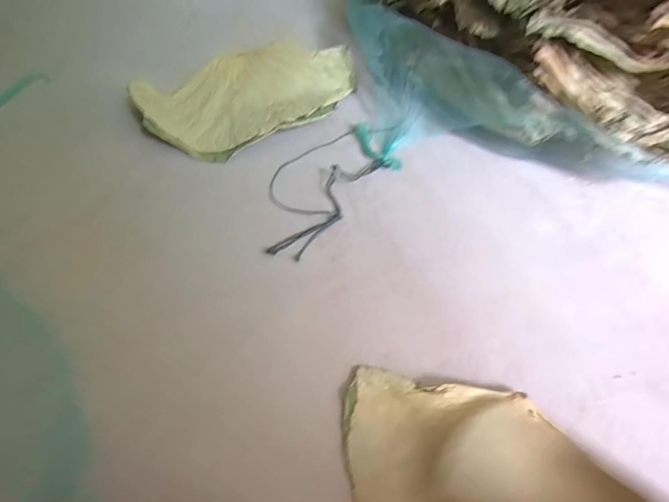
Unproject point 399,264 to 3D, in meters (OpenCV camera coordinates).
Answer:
(0.105, 0.021, 0.593)

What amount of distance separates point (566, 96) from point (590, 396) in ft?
1.48

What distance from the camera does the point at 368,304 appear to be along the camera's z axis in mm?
560

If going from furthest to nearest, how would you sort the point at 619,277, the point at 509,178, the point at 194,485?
the point at 509,178 → the point at 619,277 → the point at 194,485

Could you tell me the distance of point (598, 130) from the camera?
598 mm

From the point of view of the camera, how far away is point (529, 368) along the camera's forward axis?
50.3cm

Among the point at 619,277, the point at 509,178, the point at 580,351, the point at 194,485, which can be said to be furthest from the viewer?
the point at 509,178

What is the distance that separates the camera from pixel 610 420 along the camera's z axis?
0.47 metres

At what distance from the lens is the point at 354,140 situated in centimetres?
76.4

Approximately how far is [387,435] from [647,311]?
0.44 m

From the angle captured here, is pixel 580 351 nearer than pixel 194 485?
No

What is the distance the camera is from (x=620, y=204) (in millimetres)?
658

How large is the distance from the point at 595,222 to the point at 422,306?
0.36m

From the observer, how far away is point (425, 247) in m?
0.60

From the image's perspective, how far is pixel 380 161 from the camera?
0.73m

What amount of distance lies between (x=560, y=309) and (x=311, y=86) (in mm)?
690

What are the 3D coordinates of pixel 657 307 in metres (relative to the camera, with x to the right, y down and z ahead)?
(0.486, 0.085, 0.558)

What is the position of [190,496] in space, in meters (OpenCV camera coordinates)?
(-0.171, 0.292, 0.441)

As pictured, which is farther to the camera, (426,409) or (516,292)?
(516,292)

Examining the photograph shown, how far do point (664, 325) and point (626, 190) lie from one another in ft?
0.85

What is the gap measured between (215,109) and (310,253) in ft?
1.39

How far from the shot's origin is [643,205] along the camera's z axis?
652 mm

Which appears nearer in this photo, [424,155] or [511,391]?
[511,391]
